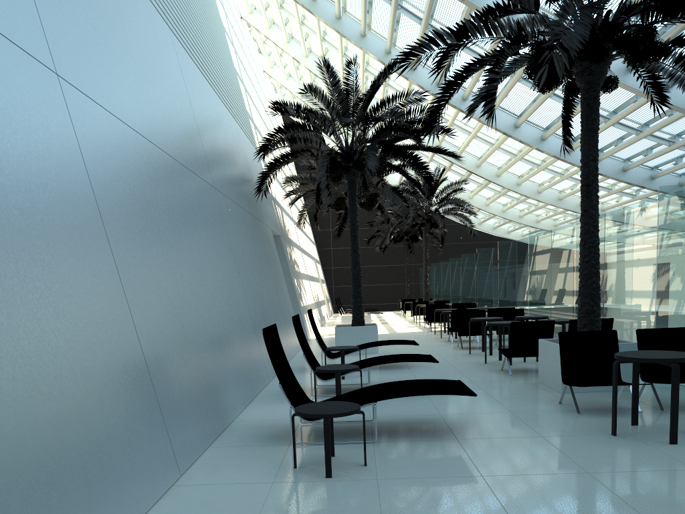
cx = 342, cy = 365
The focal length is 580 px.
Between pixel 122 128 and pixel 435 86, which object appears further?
pixel 435 86

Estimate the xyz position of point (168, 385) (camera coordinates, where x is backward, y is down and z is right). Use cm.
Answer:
(-511, 18, -152)

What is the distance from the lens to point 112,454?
12.4ft

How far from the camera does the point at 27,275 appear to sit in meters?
3.33

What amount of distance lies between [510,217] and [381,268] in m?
9.63

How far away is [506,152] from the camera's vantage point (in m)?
22.1

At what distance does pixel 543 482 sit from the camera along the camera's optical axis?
4357mm

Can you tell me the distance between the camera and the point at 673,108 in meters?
13.2

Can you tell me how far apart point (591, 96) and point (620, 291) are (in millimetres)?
3342

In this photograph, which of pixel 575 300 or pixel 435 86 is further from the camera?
pixel 435 86

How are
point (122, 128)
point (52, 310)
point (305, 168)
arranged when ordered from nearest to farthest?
point (52, 310) < point (122, 128) < point (305, 168)

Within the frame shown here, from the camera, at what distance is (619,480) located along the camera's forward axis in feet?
14.3

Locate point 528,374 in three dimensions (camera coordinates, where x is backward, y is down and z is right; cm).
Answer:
(-956, 15, 304)

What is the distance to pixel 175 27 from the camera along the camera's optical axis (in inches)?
380

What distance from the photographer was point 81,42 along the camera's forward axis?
5169 millimetres

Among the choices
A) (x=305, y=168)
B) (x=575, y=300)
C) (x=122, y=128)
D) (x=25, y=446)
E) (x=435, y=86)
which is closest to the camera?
(x=25, y=446)

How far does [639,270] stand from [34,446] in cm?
891

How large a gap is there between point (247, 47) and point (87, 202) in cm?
2258

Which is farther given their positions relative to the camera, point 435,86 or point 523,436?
point 435,86

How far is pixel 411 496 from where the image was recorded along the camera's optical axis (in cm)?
417

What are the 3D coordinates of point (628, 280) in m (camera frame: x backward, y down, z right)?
(-9.47, -1.39, 4.64)

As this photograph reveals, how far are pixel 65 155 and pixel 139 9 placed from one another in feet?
15.0

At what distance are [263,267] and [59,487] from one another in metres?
9.83
